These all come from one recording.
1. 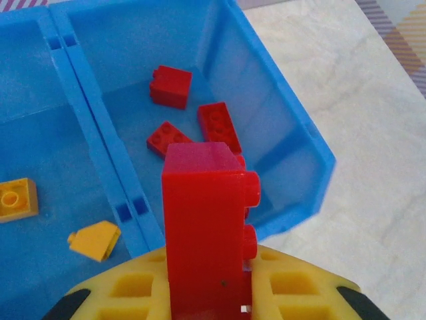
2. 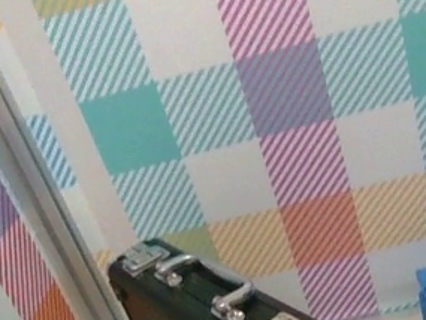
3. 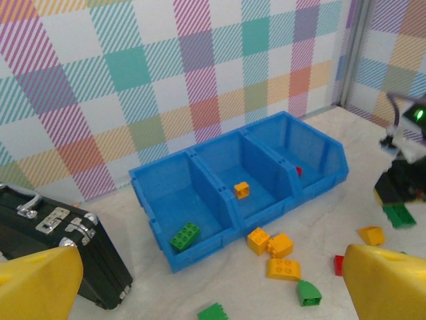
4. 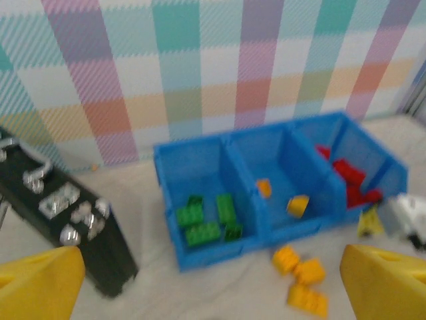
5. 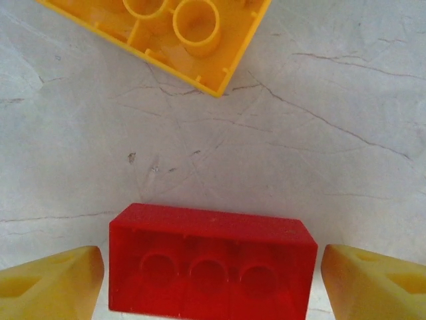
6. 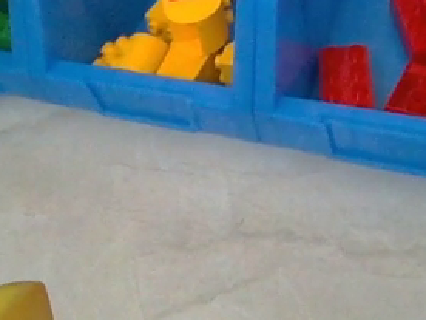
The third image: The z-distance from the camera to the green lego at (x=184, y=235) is 55.8 cm.
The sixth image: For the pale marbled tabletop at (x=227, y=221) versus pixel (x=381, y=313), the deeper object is the pale marbled tabletop at (x=227, y=221).
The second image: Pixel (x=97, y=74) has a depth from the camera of 65.5 cm.
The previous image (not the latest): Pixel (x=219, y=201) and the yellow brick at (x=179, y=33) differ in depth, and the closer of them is the yellow brick at (x=179, y=33).
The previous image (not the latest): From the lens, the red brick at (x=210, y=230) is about 8.2 cm away.
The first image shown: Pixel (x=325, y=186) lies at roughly 21.7 cm from the camera.
